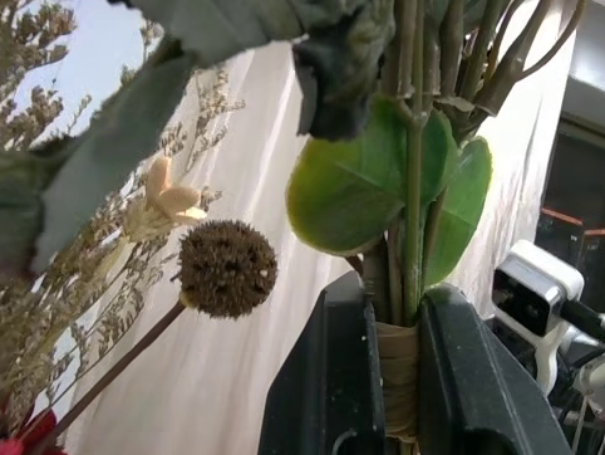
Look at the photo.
Relative to the camera, the surface at (471, 352) sits at a depth of 0.07 m.
The surface at (47, 175) and the surface at (438, 96) sit about 0.06 m from each other.
The z-distance from the camera to the surface at (47, 175) is 0.07 m.
As the crow flies, the surface at (153, 96) to the surface at (471, 352) is 0.06 m.
